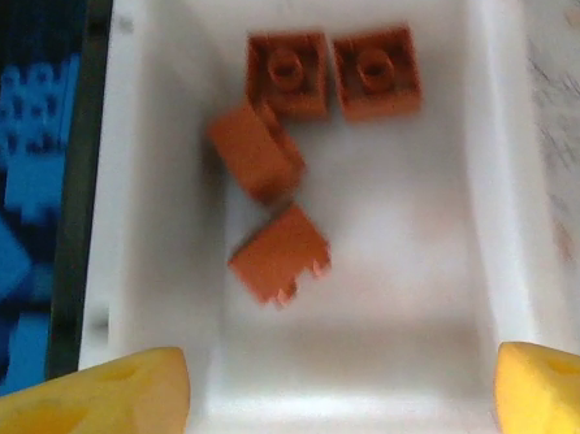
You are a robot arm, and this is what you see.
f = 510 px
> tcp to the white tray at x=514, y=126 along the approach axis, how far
Around 5.4 cm.
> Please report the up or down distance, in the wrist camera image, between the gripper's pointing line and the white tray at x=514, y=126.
Up by 2.8 cm.
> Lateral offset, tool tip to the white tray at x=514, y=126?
Right by 4.5 cm.
